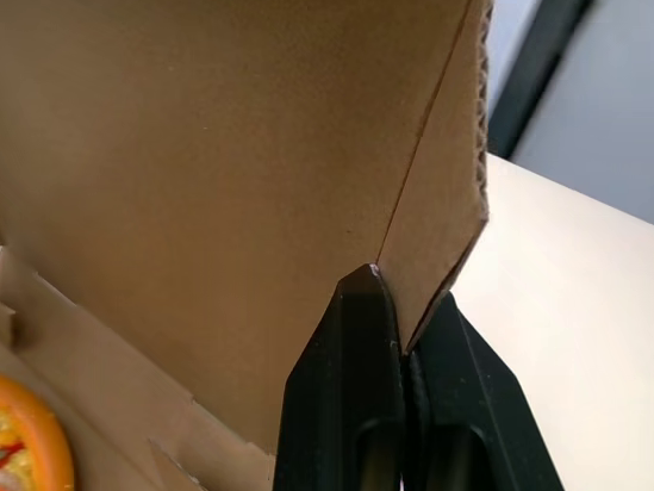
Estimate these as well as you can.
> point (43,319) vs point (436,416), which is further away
point (43,319)
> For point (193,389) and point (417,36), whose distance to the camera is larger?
point (193,389)
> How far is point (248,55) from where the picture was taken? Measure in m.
0.101 m
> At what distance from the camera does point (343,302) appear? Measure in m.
0.077 m
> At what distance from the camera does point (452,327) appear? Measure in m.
0.071 m
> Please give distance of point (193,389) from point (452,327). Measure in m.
0.179 m
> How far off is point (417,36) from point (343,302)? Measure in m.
0.046 m
